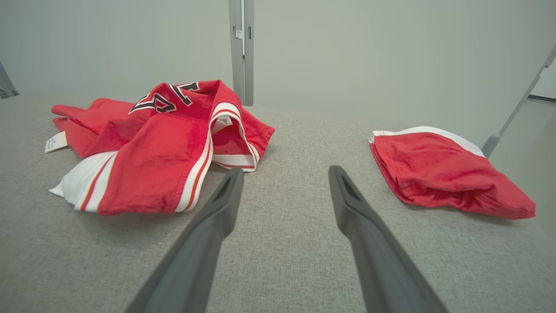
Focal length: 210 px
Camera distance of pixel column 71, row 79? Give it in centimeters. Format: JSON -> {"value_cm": 82.5}
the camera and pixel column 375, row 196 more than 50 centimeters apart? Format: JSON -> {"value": false}
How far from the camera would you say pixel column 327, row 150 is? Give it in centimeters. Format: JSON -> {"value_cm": 34.0}
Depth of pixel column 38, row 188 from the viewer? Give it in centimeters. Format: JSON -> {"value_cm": 23.4}
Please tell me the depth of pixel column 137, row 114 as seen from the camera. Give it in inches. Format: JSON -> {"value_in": 9.3}
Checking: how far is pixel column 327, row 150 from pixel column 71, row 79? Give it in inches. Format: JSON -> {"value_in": 42.2}
